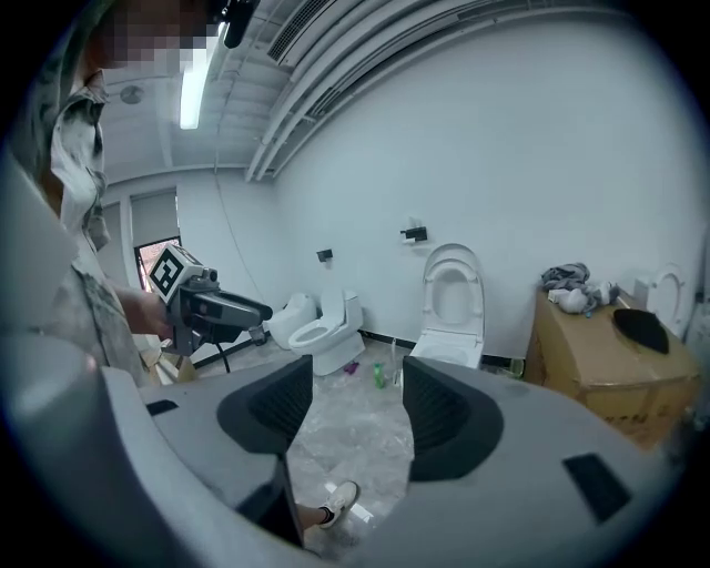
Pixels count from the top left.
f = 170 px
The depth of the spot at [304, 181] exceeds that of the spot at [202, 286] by 1.90 m.
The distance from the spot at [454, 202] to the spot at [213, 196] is 3.20 m.
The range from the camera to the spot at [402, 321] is 1.59 m.
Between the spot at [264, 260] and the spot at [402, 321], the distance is 2.36 m.
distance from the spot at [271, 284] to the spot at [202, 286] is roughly 2.75 m
